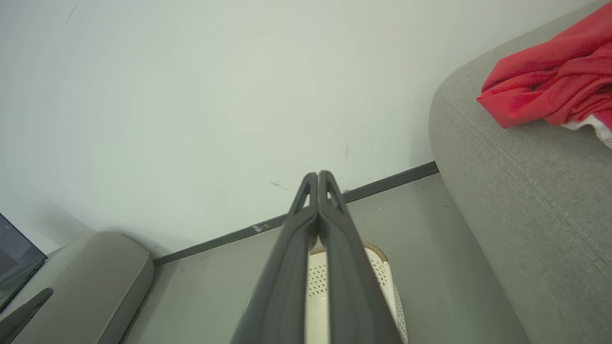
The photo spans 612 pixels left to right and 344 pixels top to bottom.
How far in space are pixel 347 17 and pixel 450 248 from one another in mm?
527

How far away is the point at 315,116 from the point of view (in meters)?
0.600

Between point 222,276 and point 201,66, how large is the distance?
70.2cm

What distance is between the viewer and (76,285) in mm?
789

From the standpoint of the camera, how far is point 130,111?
25.55 inches

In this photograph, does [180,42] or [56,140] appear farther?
[56,140]

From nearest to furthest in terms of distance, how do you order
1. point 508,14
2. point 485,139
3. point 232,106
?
1. point 485,139
2. point 508,14
3. point 232,106

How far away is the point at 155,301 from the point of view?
37.29 inches

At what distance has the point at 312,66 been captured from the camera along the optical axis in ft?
1.717

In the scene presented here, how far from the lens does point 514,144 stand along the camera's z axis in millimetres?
233

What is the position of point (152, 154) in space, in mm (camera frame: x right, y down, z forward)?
(-482, -51, 739)

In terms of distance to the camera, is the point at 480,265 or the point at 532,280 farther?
the point at 480,265

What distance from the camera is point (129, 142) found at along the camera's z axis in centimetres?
71.8

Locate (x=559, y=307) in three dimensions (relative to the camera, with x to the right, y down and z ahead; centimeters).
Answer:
(20.2, 10.9, 17.6)

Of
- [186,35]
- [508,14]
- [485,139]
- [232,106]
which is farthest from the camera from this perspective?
[232,106]

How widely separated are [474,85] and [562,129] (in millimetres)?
149

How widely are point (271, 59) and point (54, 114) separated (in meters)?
0.690

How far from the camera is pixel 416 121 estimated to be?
57.9 centimetres

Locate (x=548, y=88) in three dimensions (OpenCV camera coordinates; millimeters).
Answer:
(211, -72, 197)

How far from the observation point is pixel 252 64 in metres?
0.535

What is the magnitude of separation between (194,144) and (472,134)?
0.672 m

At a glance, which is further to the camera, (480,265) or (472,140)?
(480,265)

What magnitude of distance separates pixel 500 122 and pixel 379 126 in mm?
372
